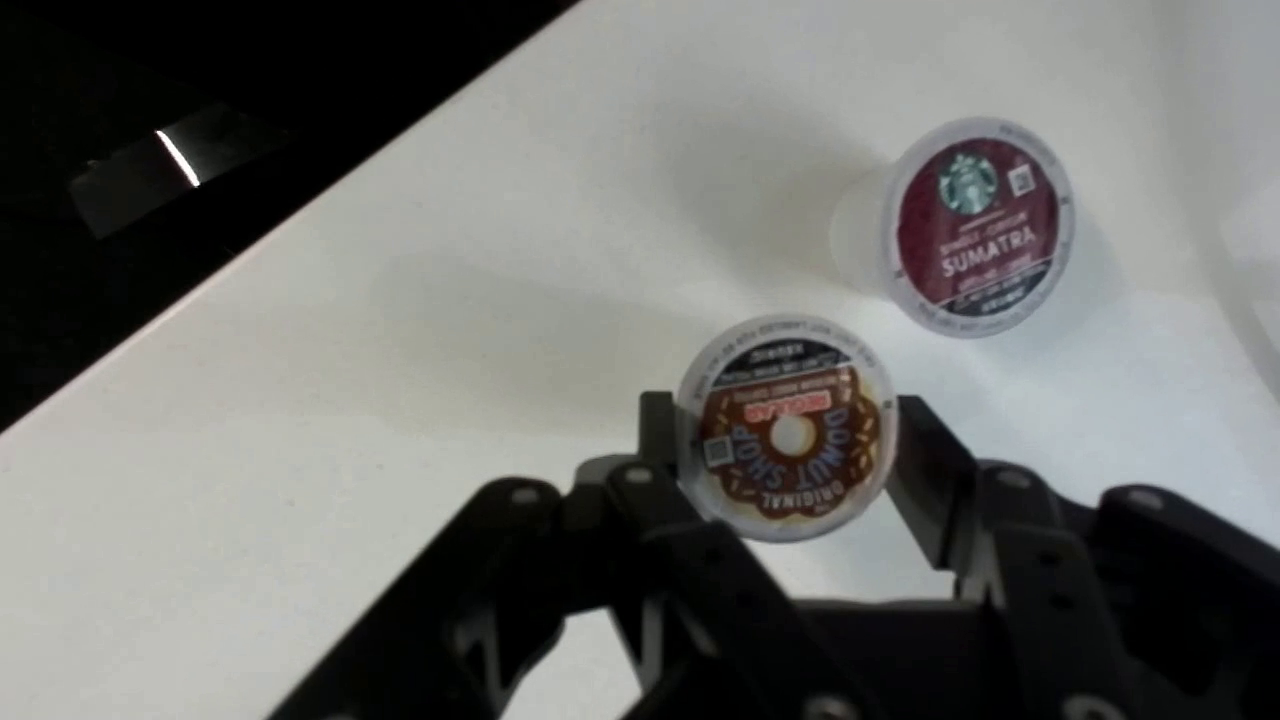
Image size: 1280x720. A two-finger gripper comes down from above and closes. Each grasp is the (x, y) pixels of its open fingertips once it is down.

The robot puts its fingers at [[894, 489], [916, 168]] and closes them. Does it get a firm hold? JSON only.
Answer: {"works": false, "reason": "finger_hits_object"}

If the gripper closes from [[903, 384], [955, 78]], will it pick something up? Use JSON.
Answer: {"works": true}

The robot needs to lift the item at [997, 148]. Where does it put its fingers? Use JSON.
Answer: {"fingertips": [[911, 367], [914, 94]]}

